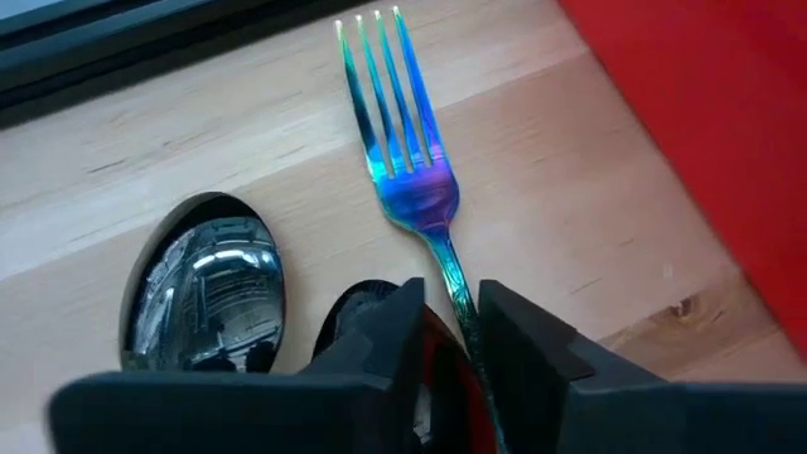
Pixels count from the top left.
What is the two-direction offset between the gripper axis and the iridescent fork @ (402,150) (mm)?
Left 12 millimeters and up 36 millimeters

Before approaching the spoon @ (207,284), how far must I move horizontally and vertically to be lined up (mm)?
Left 62 millimeters and up 6 millimeters

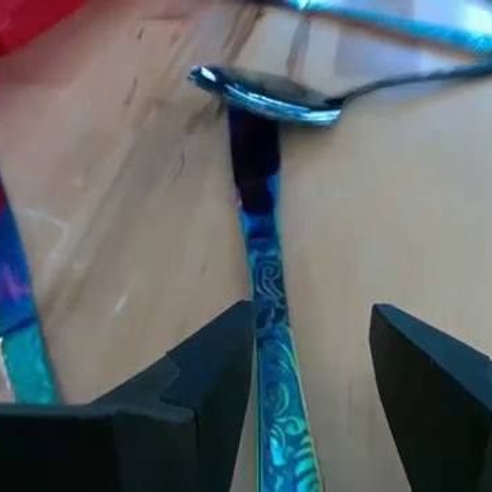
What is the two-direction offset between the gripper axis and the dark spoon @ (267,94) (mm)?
Left 12 millimeters and up 53 millimeters

